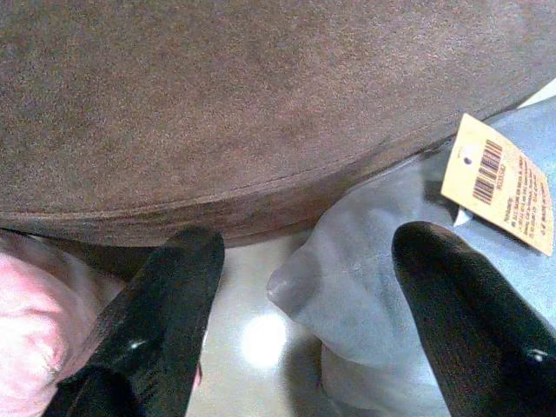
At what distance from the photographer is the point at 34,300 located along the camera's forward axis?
18.5cm

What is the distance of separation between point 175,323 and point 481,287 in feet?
0.190

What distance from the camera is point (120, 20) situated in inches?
5.67

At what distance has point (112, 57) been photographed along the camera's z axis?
0.145m

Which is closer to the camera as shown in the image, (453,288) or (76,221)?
(453,288)

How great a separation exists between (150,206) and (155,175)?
17 mm

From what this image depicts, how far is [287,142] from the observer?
0.158 meters

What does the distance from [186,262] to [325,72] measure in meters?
0.109

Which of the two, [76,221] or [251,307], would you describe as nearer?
[76,221]

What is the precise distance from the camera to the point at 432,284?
8.3 cm

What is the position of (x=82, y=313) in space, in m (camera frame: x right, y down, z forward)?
(-0.122, 0.065, 0.219)

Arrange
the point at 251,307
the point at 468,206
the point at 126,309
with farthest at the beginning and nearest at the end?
the point at 251,307, the point at 468,206, the point at 126,309

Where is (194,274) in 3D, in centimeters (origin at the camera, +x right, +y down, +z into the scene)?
(-1.9, 1.4, 7.7)

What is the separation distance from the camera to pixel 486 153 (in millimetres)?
156

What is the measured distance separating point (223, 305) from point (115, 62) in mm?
421

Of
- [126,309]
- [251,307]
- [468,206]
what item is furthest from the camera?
[251,307]

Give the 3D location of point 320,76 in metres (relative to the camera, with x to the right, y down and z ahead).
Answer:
(0.017, -0.056, 0.151)

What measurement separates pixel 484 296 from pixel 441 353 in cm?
2.1

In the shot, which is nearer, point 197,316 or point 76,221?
point 197,316

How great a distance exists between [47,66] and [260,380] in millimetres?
455

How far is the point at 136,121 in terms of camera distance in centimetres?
14.8

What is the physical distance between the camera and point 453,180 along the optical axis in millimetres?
148

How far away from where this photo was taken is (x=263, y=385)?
1.587 feet
